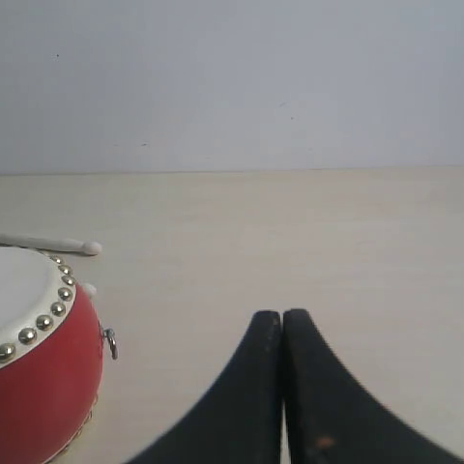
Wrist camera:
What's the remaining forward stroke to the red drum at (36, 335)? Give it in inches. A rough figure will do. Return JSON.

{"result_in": 5}

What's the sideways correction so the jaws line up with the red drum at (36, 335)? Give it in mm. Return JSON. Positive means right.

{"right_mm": -131}

